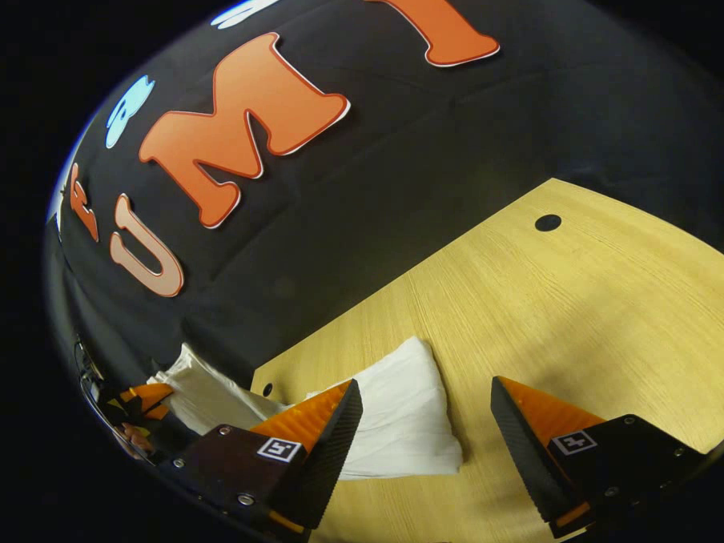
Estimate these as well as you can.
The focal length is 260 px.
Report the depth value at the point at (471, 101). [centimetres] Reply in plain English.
The z-distance from the camera to the point at (471, 101) is 33.1 centimetres.
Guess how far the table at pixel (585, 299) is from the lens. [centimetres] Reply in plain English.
The table at pixel (585, 299) is at a depth of 23.6 centimetres.
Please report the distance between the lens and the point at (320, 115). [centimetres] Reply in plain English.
The point at (320, 115) has a depth from the camera of 33.9 centimetres.
